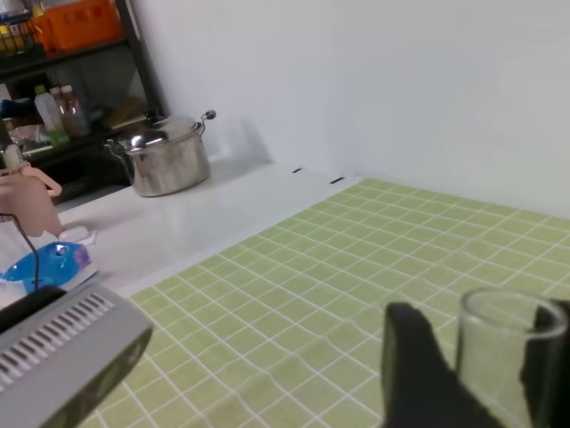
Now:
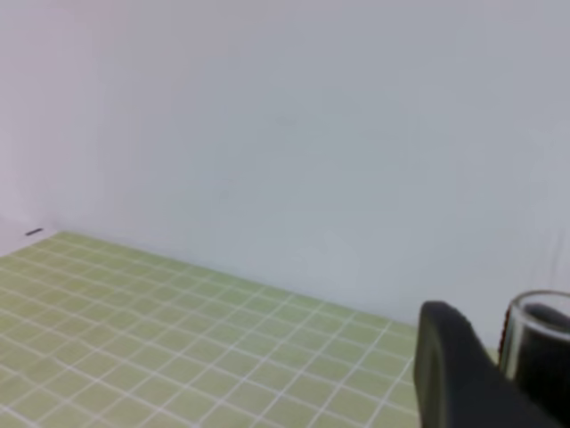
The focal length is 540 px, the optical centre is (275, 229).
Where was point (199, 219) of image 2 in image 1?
[532, 157]
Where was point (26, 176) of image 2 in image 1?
[332, 128]
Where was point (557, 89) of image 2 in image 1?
out of view
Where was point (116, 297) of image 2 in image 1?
[444, 239]
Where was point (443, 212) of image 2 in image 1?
out of view
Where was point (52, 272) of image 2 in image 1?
[370, 216]
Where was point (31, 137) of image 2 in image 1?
[340, 89]
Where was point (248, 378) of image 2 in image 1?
out of view
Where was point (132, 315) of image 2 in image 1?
[468, 256]
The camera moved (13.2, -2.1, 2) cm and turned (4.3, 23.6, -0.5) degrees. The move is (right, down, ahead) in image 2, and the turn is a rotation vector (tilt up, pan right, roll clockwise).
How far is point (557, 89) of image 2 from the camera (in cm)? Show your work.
Match in image 1: out of view, so can't triangulate
Estimated depth ~ 47.9 cm
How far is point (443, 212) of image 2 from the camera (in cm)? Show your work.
Match in image 1: out of view, so can't triangulate
Estimated depth ~ 57.7 cm
